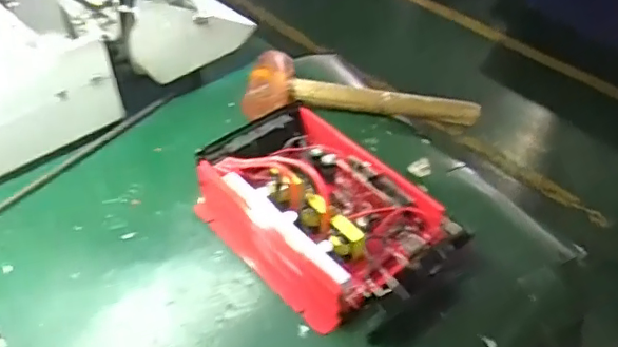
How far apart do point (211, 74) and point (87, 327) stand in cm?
39.6

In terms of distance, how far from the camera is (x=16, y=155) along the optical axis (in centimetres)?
65.6

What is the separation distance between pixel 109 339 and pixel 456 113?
1.468ft

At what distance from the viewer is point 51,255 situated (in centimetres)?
59.3

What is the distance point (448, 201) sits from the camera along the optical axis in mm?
641

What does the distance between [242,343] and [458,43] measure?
1791 millimetres

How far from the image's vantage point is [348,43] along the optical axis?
2077mm

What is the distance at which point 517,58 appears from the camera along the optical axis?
2002mm

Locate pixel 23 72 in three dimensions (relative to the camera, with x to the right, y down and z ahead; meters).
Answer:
(-0.284, -0.101, 0.602)

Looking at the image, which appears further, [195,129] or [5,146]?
[195,129]

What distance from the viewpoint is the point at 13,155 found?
25.74 inches

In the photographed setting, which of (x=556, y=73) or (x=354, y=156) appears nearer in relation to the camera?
(x=354, y=156)

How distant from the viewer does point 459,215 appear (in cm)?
63.2

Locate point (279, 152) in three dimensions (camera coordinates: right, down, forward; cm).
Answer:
(-3.0, -2.2, 61.4)

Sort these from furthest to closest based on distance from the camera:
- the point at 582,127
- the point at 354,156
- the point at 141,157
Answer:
1. the point at 582,127
2. the point at 141,157
3. the point at 354,156

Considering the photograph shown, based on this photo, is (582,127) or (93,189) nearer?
(93,189)

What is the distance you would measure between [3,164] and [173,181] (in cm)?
18.0

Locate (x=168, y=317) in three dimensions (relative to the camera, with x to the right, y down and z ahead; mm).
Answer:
(-127, 130, 544)

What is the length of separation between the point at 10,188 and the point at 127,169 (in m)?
0.122

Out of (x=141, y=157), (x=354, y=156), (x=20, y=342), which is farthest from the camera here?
(x=141, y=157)

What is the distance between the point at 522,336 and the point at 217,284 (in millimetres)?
287

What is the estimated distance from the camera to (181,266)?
22.94 inches

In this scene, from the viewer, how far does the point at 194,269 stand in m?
0.580
